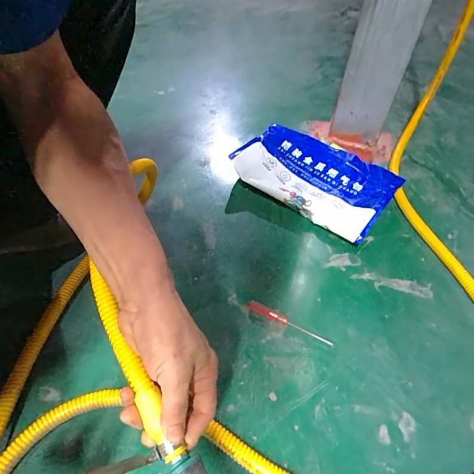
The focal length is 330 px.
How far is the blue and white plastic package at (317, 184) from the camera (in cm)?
64.7
